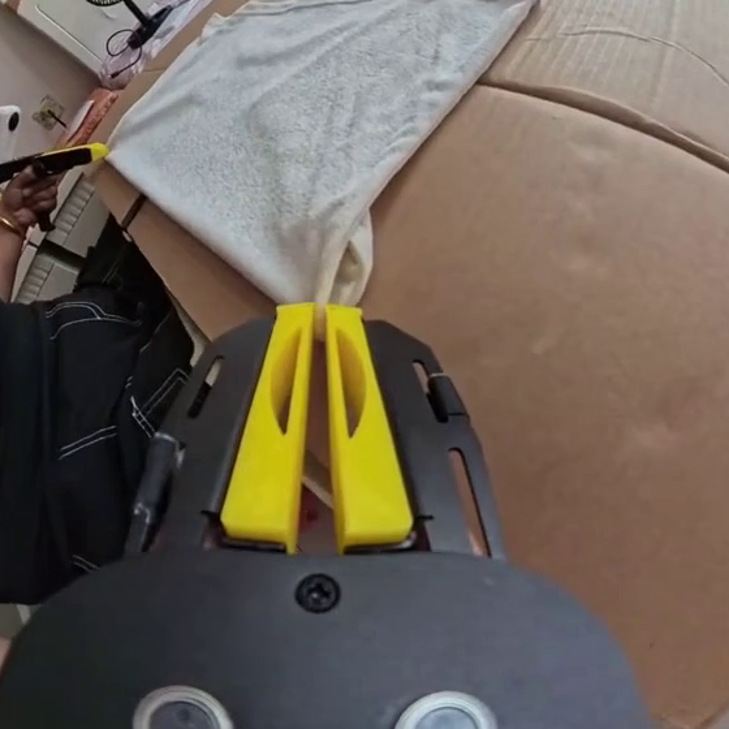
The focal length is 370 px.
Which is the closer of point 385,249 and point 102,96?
point 385,249

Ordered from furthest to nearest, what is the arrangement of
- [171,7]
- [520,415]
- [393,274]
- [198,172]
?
[171,7] → [198,172] → [393,274] → [520,415]

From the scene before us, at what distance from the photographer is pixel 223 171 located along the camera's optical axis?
344 millimetres

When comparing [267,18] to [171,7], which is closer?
[267,18]

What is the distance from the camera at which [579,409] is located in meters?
0.190

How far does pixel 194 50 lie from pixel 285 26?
11.27 inches

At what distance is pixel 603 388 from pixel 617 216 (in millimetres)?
109

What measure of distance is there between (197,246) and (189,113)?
26.5 cm

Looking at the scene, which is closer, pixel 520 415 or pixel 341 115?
pixel 520 415

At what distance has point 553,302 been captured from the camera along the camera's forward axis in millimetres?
206

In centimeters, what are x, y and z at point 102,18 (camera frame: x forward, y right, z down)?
(85.9, -111.7, -148.3)

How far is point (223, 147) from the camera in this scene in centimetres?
35.7

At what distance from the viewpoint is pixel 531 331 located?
20.9 centimetres

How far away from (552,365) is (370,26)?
0.398 metres

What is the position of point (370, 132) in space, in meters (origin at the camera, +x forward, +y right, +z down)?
(0.269, 0.009, -0.192)

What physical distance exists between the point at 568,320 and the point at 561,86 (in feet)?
0.649

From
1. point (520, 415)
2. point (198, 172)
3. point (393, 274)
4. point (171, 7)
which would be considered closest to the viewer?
point (520, 415)

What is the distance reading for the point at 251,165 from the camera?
0.323 m

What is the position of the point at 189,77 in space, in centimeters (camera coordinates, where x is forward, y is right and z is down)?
(46.2, -29.5, -49.1)

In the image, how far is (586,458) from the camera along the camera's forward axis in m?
0.184

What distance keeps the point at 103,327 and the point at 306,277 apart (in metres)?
0.392

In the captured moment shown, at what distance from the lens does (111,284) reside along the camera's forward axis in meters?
0.535

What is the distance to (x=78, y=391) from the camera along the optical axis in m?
0.373
